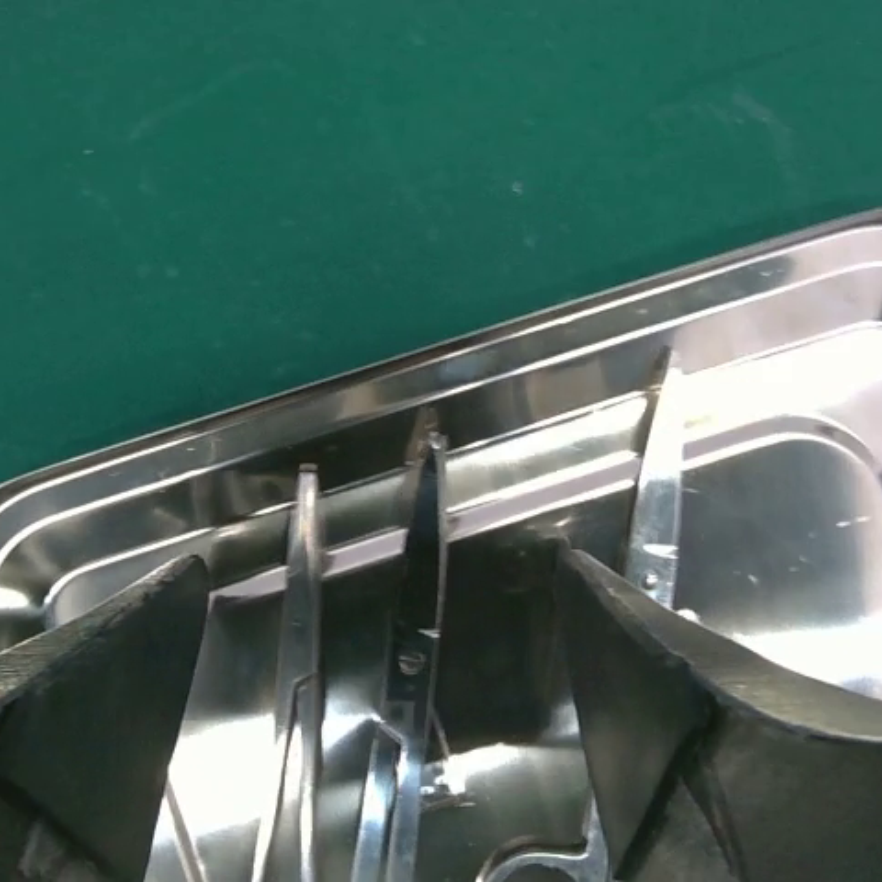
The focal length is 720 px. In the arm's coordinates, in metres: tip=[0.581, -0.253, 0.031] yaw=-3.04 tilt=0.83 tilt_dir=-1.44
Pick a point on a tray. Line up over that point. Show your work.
Tray: pixel (836, 340)
Where the gripper would land: (383, 560)
Gap right in the picture ≈ 0.096 m
Gap up in the picture ≈ 0.047 m
Picture right, in the arm's axes = (cos(yaw), sin(yaw)) = (cos(-3.04), sin(-3.04)) = (-0.995, -0.101)
Picture up, in the arm's axes = (-sin(yaw), cos(yaw)) = (0.101, -0.995)
Move = gap right × picture right + gap up × picture up = 0.096 × (-0.995, -0.101) + 0.047 × (0.101, -0.995) = (-0.091, -0.056) m
New position = tip + move = (0.581, -0.253) + (-0.091, -0.056) = (0.490, -0.309) m
Length of the move = √((-0.091)² + (-0.056)²) = 0.107 m
Already lined up (within 0.02 m)? 0.107 ≥ 0.02, so no
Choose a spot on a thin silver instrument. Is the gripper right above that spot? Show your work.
Thin silver instrument: pixel (296, 680)
Where the gripper would land: (383, 560)
Gap right in the picture ≈ -0.019 m
Gap up in the picture ≈ -0.027 m
Picture right, in the arm's axes = (cos(yaw), sin(yaw)) = (cos(-3.04), sin(-3.04)) = (-0.995, -0.101)
Picture up, in the arm's axes = (-sin(yaw), cos(yaw)) = (0.101, -0.995)
Move = gap right × picture right + gap up × picture up = -0.019 × (-0.995, -0.101) + (-0.027) × (0.101, -0.995) = (0.016, 0.029) m
New position = tip + move = (0.581, -0.253) + (0.016, 0.029) = (0.597, -0.224) m
Length of the move = √(0.016² + 0.029²) = 0.033 m
Lined up (within 0.02 m)? 0.033 ≥ 0.02, so no
